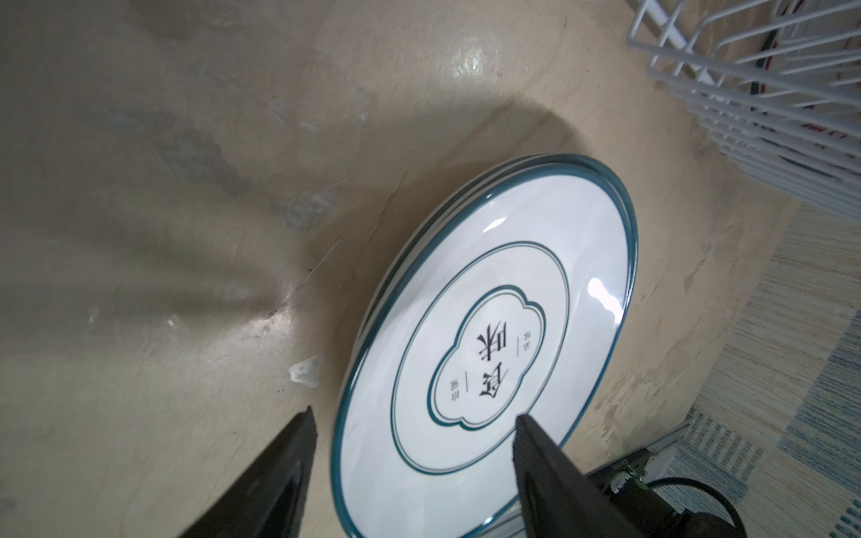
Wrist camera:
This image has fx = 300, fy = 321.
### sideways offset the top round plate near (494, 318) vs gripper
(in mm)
46 mm right

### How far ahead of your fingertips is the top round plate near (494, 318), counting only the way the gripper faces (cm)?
roughly 7.3 cm

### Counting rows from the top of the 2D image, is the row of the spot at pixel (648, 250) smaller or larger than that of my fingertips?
smaller

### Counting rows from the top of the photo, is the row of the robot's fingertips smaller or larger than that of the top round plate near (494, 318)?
larger

